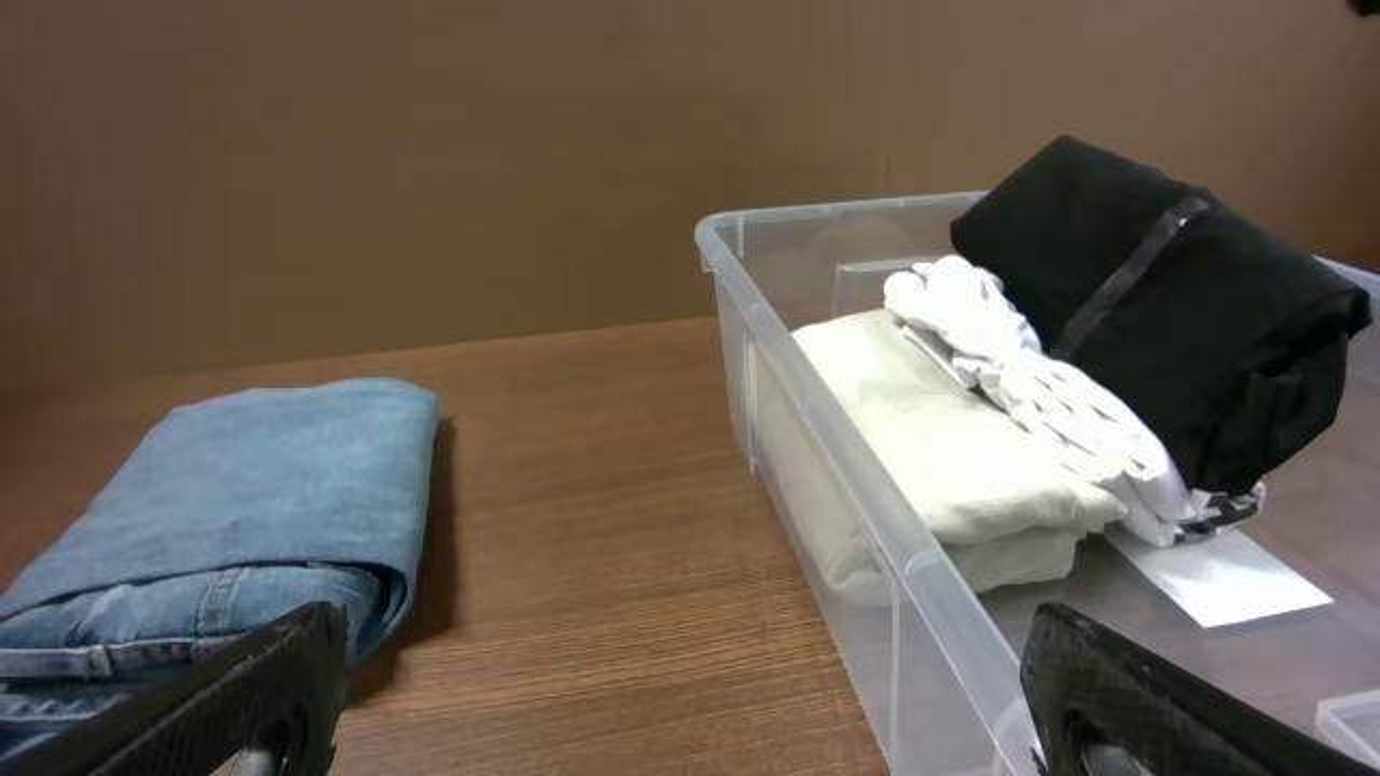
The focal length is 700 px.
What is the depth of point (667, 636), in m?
0.317
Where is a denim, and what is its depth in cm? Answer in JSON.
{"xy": [255, 516], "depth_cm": 33.1}
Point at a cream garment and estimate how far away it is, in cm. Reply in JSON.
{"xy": [1008, 509], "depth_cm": 28.9}
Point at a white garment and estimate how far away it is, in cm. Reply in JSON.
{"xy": [964, 324], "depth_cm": 38.2}
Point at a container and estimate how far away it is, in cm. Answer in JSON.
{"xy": [803, 261], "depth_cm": 44.4}
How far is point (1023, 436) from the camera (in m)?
0.324
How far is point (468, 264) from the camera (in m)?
0.579
